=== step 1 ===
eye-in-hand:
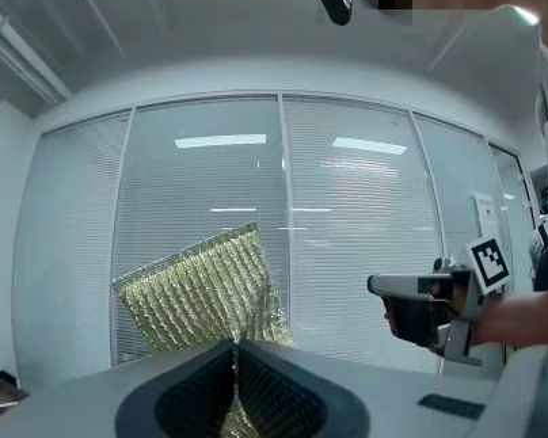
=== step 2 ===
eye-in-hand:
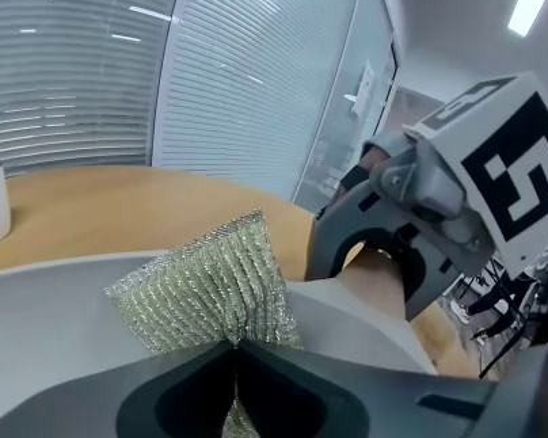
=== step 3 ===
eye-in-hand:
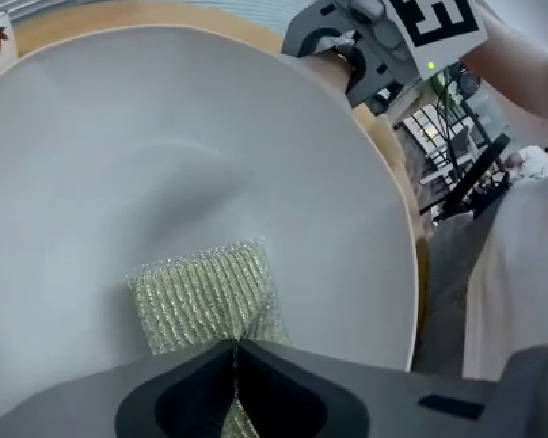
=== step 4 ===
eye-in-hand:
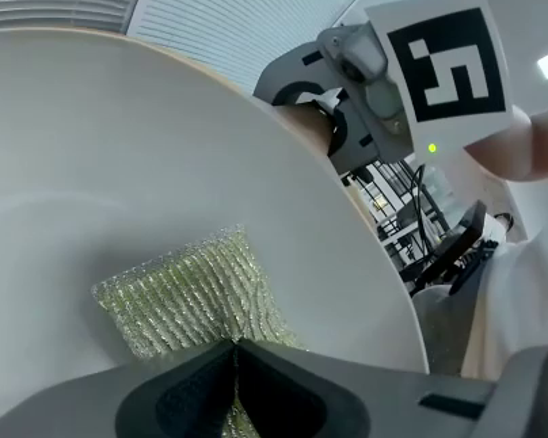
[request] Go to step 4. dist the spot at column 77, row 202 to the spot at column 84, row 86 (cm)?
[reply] 7.5 cm
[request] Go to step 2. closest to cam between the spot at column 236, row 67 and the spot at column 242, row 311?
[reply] The spot at column 242, row 311
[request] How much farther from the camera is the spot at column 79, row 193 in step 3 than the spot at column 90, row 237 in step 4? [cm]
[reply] 2.6 cm
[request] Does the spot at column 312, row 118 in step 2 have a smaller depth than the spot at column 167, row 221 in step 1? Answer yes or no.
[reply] No
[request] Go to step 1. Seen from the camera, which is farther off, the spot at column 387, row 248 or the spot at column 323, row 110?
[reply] The spot at column 323, row 110
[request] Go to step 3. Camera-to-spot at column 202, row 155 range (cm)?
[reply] 17.1 cm
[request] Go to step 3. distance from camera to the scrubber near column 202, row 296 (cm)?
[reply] 10.7 cm
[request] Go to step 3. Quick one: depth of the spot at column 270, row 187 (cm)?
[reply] 18.1 cm
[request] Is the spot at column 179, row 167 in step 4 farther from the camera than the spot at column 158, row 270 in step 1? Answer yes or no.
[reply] Yes
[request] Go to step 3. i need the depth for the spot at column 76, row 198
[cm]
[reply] 11.3 cm
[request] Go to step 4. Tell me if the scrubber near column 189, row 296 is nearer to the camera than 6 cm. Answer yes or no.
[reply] No
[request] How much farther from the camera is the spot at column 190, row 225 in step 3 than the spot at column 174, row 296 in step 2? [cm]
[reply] 6.0 cm
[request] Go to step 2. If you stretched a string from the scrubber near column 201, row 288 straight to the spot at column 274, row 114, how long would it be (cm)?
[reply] 107.2 cm
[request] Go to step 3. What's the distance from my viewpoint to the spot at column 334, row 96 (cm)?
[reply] 15.6 cm
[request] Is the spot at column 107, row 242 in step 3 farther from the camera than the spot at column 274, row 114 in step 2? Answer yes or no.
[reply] No
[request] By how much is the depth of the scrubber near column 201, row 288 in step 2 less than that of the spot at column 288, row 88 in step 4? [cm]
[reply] 5.3 cm
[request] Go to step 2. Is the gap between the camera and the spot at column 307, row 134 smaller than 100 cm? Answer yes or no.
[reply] No
